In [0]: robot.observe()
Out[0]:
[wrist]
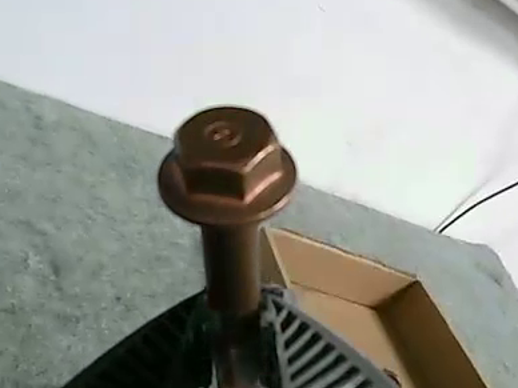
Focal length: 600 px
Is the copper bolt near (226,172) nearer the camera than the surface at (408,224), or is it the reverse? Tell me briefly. It's the copper bolt near (226,172).
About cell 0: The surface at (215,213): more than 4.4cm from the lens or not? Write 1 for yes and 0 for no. 1
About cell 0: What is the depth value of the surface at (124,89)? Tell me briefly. I'd estimate 48.1cm.
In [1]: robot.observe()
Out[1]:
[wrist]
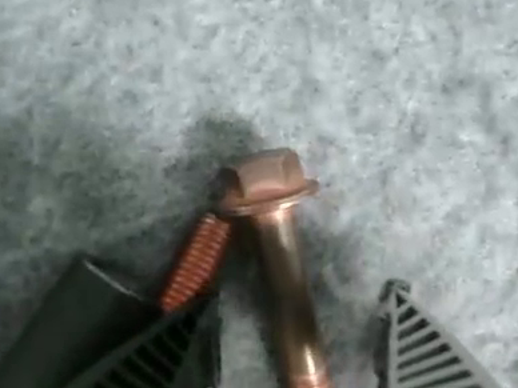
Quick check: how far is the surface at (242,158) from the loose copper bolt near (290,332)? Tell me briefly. Approximately 3.6cm.
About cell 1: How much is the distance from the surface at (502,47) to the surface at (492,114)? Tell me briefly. Estimated: 1.5cm.
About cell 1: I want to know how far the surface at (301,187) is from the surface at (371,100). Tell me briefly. It comes to 3.1cm.
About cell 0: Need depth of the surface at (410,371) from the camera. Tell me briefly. Approximately 43.3cm.
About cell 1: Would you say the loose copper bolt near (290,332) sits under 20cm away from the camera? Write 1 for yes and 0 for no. 1
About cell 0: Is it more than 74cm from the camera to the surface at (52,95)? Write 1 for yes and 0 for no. 0
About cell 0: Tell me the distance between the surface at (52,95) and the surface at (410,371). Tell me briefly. Close to 33.7cm.
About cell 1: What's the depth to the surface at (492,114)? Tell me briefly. 14.2cm, roughly.
